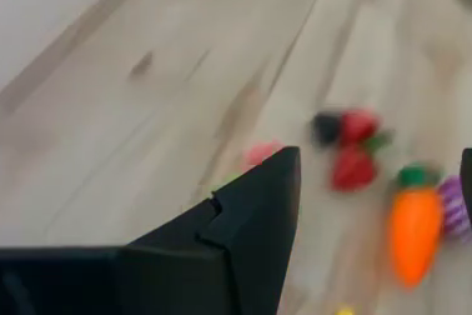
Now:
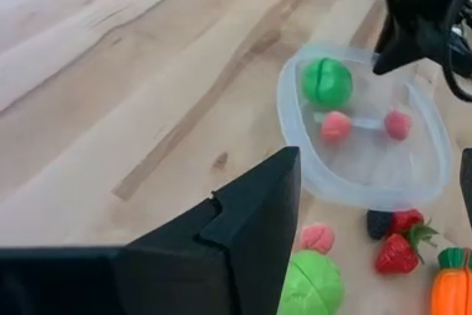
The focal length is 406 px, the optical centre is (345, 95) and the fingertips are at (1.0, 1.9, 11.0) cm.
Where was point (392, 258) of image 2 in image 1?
[349, 173]
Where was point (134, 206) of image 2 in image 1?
[24, 117]
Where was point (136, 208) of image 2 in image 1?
[28, 118]
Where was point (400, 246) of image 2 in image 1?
[357, 159]
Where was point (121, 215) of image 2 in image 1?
[6, 130]
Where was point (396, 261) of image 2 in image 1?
[353, 177]
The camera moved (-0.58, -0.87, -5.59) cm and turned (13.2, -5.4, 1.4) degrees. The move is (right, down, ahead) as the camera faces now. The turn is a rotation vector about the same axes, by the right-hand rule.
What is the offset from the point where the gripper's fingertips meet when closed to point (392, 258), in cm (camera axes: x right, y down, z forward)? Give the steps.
In image 1: (349, 173)
Lens distortion: small
Corrected for the turn = (349, 173) rotated by (-13.2, 5.4, -1.4) degrees = (393, 277)
Shift in y = 277 - 258 = 19 px
Pixels from centre = 277 - 95 = 182 px
Depth = (focal length * move down - pixels from centre * move ahead) / shift = (406 * (-0.87) - 182 * (-5.59)) / 19 = (-353.22 - (-1017.38)) / 19 = 664.16 / 19 = 35.0 cm
Right of the camera = (x - centre x) * depth / focal length = (392 - 345) * 35.0 / 406 = 4.1 cm
Down from the camera = (y - centre y) * depth / focal length = (258 - 95) * 35.0 / 406 = 14.1 cm
Offset = (right, down, depth) - fingertips = (4.1, 14.1, 35.0) - (1.0, 1.9, 11.0) = (3.1, 12.2, 24.0) cm
Would the fingertips close on that exact spot? no
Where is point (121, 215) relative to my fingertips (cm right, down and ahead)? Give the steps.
In image 1: (6, 130)
Lens distortion: small
Corrected for the turn = (6, 130) rotated by (-13.2, 5.4, -1.4) degrees = (54, 230)
Shift in x = 54 - 121 = -67 px
Pixels from centre = 54 - 345 = -291 px
Depth = (focal length * move right - pixels from centre * move ahead) / shift = (406 * (-0.58) - (-291) * (-5.59)) / (-67) = (-235.48 - 1626.69) / (-67) = -1862.17 / (-67) = 27.8 cm
Right of the camera: about -15.5 cm
Down from the camera: about 8.3 cm
Offset = (right, down, depth) - fingertips = (-15.5, 8.3, 27.8) - (1.0, 1.9, 11.0) = (-16.5, 6.4, 16.8) cm
Would the fingertips close on that exact spot? no
